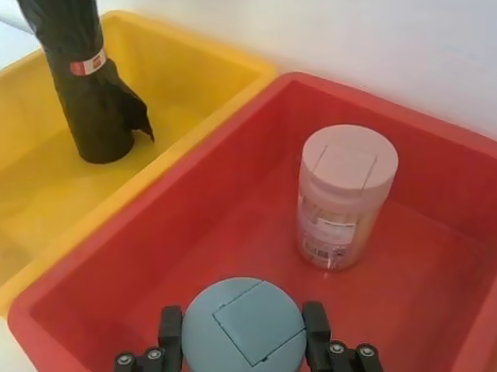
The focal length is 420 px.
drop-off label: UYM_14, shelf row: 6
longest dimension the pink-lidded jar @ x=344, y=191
8.8 centimetres
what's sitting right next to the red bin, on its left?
a yellow bin
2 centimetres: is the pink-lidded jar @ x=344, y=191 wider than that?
yes
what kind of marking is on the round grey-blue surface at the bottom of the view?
it has thin dark lines that form an angular, boxy shape.
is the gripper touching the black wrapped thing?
no, it isn't
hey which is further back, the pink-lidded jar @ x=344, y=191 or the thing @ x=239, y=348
the pink-lidded jar
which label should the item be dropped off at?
it should go to the drop-off label UYM_14.
